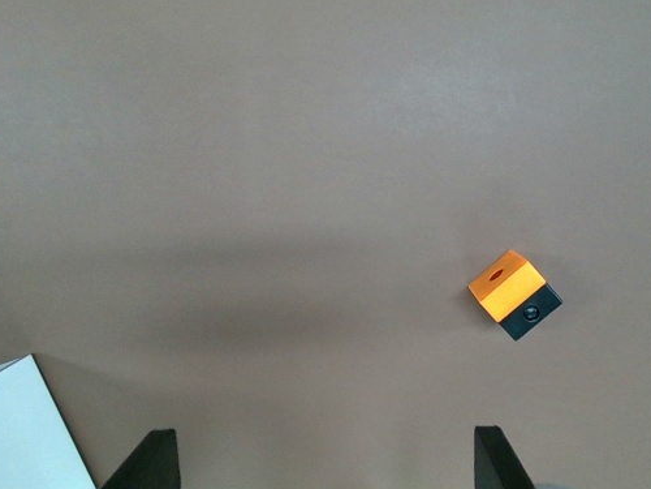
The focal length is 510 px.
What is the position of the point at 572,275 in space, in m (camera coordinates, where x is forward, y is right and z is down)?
(0.613, 0.311, 0.040)

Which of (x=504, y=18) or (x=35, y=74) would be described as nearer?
(x=504, y=18)

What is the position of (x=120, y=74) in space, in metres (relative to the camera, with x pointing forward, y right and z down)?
(0.624, -0.246, -0.204)

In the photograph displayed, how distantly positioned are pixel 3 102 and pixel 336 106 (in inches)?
16.16

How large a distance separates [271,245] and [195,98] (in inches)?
7.86

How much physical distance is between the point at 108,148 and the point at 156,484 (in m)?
0.58

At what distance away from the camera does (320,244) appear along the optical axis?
0.64 m

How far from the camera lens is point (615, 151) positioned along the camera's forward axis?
1.910ft

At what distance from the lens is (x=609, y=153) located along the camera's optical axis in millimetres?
583

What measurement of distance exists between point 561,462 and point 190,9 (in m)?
0.75

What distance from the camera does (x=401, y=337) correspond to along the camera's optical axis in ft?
2.13

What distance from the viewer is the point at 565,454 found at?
2.154 feet

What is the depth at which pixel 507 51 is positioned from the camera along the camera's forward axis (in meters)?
0.57

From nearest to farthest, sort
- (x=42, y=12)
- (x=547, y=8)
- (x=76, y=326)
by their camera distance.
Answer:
(x=547, y=8) → (x=42, y=12) → (x=76, y=326)

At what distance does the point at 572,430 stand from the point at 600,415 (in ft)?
0.14

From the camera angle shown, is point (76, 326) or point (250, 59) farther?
point (76, 326)

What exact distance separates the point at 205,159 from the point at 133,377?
31.1 cm

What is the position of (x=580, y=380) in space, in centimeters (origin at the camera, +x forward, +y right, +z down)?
(63.6, 33.5, 17.8)

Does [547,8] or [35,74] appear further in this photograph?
[35,74]

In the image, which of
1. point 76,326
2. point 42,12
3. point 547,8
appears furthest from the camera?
point 76,326

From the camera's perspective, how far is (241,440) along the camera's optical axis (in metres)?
0.70

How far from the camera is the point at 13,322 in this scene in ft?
2.28

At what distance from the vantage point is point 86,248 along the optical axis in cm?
66.8
